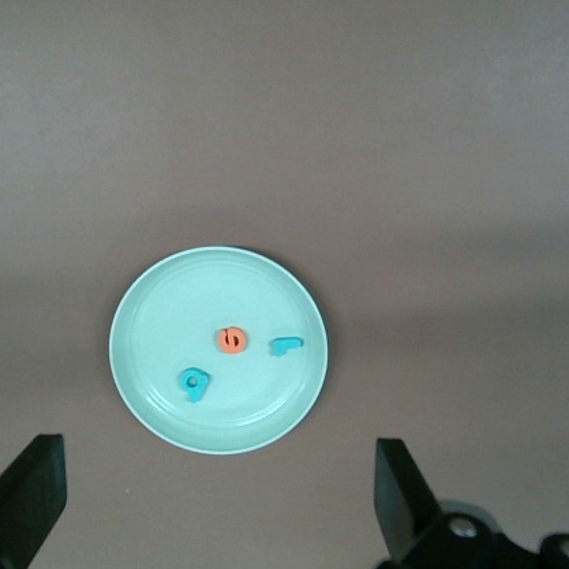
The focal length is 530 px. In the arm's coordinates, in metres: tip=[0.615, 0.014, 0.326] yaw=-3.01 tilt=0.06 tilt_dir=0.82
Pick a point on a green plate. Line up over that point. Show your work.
Green plate: pixel (199, 292)
Where the gripper would land: (260, 269)
Offset right in the picture ≈ -0.056 m
Offset up in the picture ≈ -0.022 m
Picture right, in the arm's axes = (cos(yaw), sin(yaw)) = (cos(-3.01), sin(-3.01)) = (-0.991, -0.131)
Picture up, in the arm's axes = (-sin(yaw), cos(yaw)) = (0.131, -0.991)
Move = offset right · picture right + offset up · picture up = -0.056 · (-0.991, -0.131) + (-0.022) · (0.131, -0.991) = (0.053, 0.029) m
Goal = tip + move = (0.615, 0.014) + (0.053, 0.029) = (0.668, 0.043) m
Distance to move = √(0.053² + 0.029²) = 0.060 m
Lined up to begin with (within 0.02 m)? 0.060 ≥ 0.02, so no
